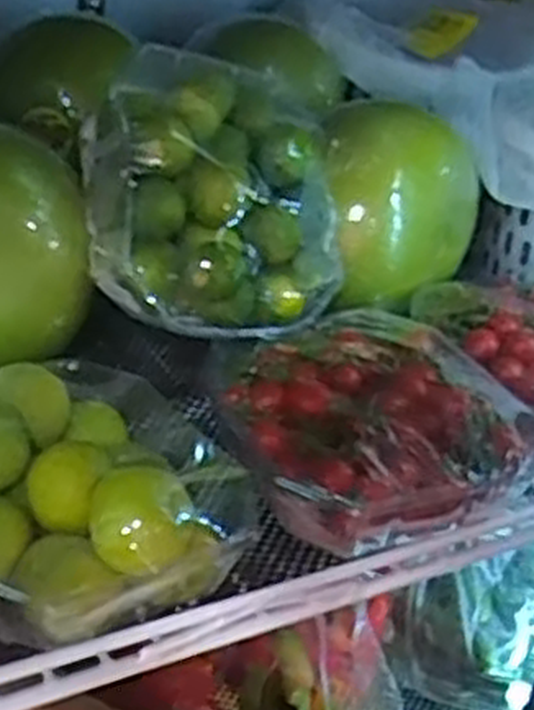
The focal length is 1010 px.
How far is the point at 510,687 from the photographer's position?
65.2 cm

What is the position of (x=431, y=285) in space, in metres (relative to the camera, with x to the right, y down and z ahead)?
(0.098, -0.040, 0.636)

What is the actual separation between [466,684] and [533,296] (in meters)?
0.251

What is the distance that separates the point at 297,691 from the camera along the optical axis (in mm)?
592

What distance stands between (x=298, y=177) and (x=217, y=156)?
46 mm

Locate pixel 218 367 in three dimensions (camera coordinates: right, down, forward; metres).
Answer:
(-0.026, 0.007, 0.543)

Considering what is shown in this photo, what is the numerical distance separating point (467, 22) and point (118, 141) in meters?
0.409

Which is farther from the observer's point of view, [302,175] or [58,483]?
[302,175]

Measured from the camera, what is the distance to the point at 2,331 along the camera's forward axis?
0.509 metres

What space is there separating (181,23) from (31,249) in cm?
30.1

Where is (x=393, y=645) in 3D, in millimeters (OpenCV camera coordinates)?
(86, 197, 681)

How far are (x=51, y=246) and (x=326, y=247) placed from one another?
0.157 metres

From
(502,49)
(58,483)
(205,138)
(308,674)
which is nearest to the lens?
(58,483)

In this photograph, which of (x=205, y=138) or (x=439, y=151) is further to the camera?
(x=439, y=151)

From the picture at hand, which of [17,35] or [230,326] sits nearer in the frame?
[230,326]

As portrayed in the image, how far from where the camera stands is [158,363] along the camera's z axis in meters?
0.611

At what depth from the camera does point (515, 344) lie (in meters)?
0.573

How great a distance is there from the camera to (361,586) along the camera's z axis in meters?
0.463

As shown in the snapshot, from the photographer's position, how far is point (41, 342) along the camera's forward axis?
0.517 metres

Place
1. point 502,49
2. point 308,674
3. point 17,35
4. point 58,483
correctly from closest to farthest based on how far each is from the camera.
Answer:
point 58,483 → point 308,674 → point 17,35 → point 502,49

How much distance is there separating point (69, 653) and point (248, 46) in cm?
50.3

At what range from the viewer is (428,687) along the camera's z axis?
0.675m

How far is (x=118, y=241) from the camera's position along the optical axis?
1.683 feet
